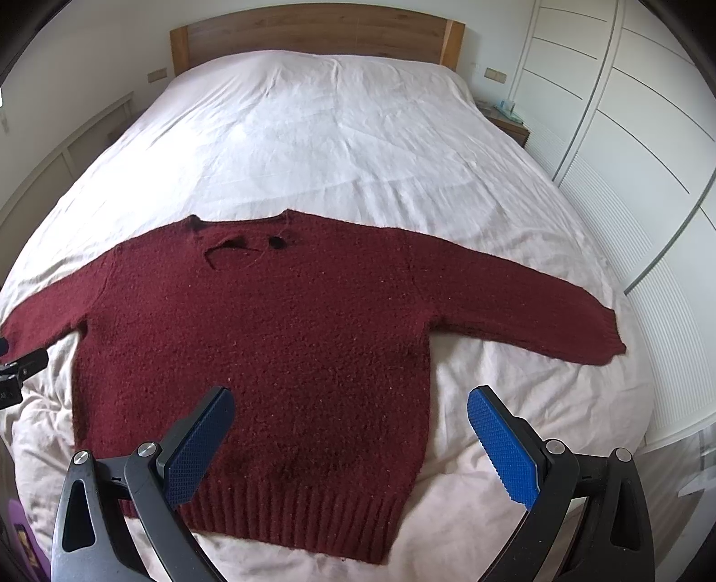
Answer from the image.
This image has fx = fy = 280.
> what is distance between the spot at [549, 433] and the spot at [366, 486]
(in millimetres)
250 mm
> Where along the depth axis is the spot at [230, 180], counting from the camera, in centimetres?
49.8 cm
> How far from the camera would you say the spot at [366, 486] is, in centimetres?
23.6 cm
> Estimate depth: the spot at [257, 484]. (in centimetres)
22.5 cm
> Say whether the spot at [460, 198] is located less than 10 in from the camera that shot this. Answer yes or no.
no
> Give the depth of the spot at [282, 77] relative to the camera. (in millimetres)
950 mm
